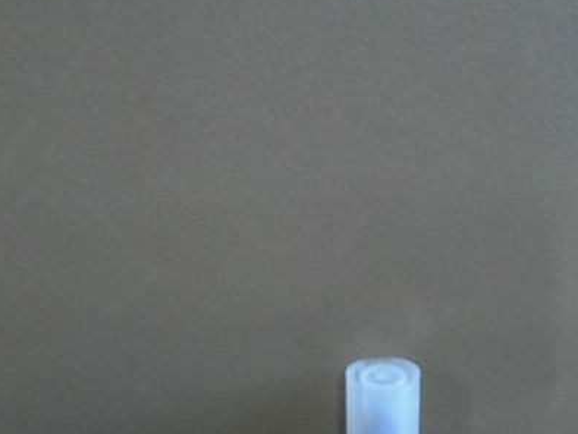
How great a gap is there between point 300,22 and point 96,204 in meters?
0.054

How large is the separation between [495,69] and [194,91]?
2.32 inches

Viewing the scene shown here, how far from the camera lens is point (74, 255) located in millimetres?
141

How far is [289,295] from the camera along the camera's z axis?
14.4cm

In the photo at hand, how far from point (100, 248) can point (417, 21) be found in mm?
78

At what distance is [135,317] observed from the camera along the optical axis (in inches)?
5.69

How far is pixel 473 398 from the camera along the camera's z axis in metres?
0.150

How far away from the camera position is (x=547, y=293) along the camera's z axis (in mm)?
144

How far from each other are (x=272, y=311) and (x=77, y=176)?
0.048m

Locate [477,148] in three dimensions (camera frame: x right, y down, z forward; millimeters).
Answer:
(38, -14, 136)

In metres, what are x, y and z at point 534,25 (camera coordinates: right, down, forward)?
(0.048, -0.037, 0.130)

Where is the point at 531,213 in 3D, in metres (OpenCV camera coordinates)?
(0.051, -0.001, 0.139)

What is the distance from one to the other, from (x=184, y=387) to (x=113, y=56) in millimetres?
71

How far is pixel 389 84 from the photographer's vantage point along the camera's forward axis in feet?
0.437

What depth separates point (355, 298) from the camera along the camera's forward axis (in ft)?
0.472

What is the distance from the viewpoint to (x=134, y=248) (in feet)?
0.462

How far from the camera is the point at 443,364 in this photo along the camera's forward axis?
0.148 m

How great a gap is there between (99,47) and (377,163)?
0.191ft

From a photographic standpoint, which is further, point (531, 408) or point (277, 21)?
point (531, 408)

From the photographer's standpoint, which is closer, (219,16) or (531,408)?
(219,16)
